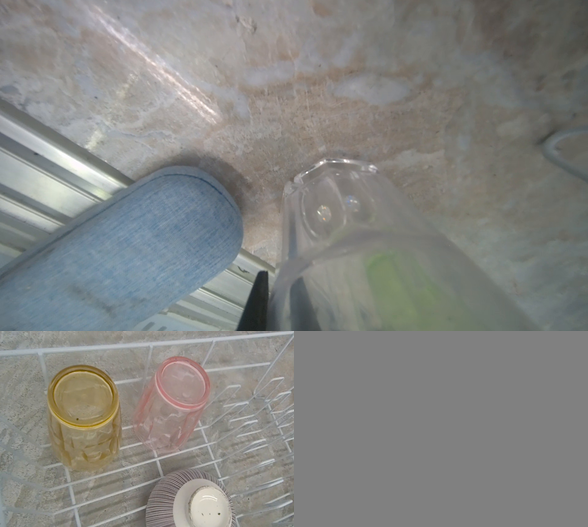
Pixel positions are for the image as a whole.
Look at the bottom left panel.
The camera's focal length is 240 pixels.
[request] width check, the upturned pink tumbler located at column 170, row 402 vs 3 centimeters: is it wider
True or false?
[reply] true
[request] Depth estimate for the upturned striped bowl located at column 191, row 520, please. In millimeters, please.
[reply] 241 millimeters
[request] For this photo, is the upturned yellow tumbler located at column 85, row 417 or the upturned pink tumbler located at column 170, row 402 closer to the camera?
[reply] the upturned yellow tumbler
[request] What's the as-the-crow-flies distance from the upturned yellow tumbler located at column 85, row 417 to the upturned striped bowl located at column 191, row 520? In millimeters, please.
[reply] 138 millimeters
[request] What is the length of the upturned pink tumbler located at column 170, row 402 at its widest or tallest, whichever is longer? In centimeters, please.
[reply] 11.3 centimeters
